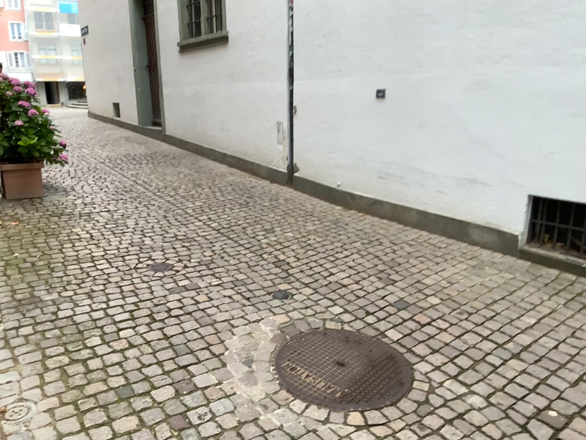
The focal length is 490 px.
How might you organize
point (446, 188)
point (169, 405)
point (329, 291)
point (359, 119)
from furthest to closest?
point (359, 119), point (446, 188), point (329, 291), point (169, 405)

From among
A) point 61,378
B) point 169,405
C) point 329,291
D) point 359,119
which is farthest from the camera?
point 359,119

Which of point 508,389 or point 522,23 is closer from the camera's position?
point 508,389

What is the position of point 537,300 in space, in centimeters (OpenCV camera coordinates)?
(162, 52, 317)

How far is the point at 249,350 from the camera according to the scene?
2674 millimetres

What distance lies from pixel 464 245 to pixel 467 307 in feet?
3.55

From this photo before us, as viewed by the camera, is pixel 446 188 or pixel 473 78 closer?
pixel 473 78

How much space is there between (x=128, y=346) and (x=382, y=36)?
3.51 m

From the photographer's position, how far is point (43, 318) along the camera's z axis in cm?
286

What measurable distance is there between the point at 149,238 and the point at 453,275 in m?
2.58

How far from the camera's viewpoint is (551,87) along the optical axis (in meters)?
3.41

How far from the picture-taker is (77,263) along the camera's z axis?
3705 mm

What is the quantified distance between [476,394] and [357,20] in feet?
12.0

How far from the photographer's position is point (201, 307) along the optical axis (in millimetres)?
3119

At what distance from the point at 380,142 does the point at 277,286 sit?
202 centimetres

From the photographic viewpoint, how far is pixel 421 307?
3.18 meters

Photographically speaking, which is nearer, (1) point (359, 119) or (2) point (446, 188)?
(2) point (446, 188)

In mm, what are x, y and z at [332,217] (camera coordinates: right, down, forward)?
(440, -25, 4898)

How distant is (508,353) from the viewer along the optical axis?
266 cm

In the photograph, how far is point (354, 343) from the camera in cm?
280

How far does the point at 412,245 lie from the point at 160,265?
209 cm

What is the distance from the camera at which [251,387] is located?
7.73ft

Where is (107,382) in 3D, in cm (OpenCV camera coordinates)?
(-86, 77, 232)
